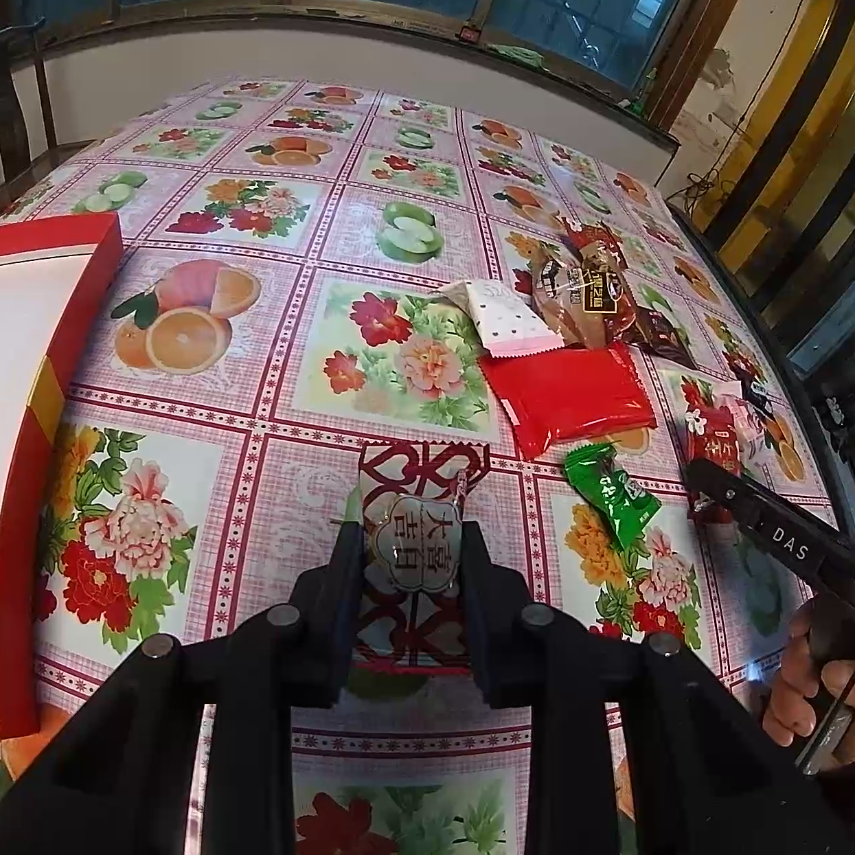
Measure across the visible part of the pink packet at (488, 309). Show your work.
Physical size ~ 5.8 cm
Edge pixels: (459, 281), (534, 353)
Size in pixels = sqrt((534 - 459)**2 + (353 - 281)**2) = 104 px
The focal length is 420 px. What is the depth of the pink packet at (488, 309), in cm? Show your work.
Depth = focal length * physical size / size in pixels = 420 * 5.8 / 104 = 23.4 cm
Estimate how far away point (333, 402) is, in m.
0.189
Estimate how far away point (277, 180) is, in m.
0.291
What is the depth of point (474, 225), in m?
0.317
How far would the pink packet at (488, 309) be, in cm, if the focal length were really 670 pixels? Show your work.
Depth = focal length * physical size / size in pixels = 670 * 5.8 / 104 = 37.4 cm
